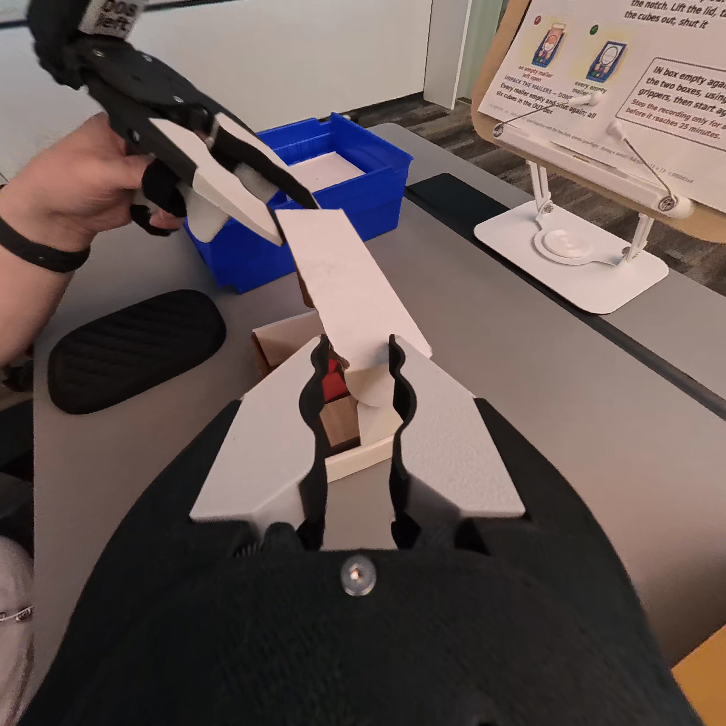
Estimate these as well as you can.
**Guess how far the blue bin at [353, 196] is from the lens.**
Depth: 39.1 cm.

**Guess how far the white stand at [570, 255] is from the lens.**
About 42.0 cm from the camera.

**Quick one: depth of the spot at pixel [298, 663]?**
Roughly 4.1 cm from the viewpoint.

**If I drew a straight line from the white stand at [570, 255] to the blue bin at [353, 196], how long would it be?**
Roughly 30.6 cm.

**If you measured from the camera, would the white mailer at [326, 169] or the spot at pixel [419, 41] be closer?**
Pretty sure it's the white mailer at [326, 169].

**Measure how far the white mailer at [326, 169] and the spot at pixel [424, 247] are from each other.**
That's roughly 20.8 cm.

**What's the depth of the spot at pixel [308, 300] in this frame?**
It's about 23.9 cm away.

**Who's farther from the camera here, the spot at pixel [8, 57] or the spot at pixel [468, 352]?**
The spot at pixel [8, 57] is more distant.

